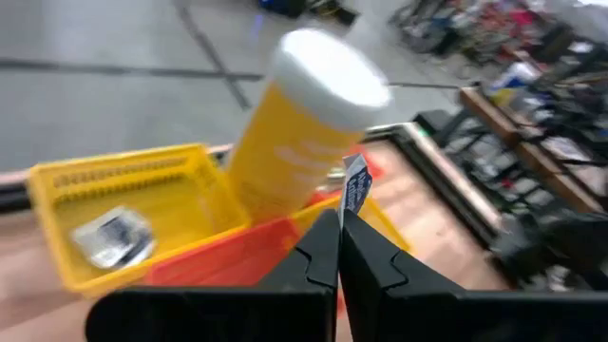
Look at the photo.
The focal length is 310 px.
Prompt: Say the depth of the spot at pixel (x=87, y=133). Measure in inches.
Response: It's 51.9 inches away.

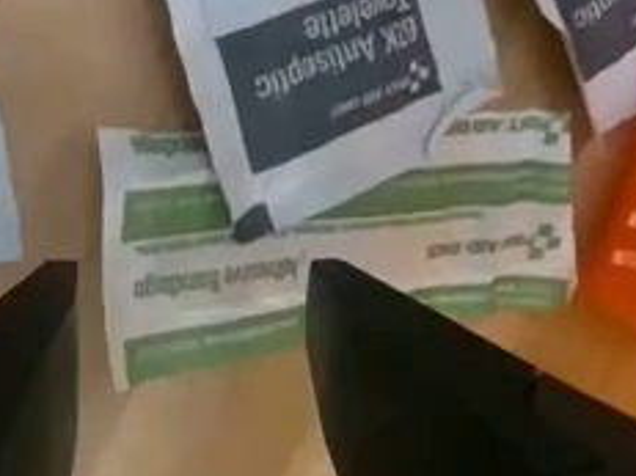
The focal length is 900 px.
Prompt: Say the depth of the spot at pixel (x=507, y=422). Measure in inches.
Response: It's 2.8 inches away.

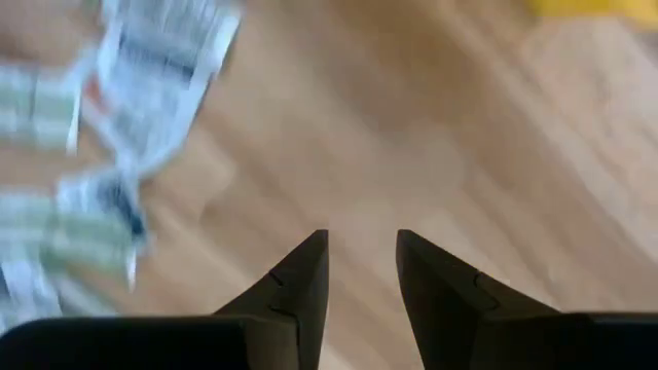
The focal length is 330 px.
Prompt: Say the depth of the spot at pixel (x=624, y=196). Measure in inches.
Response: It's 6.8 inches away.

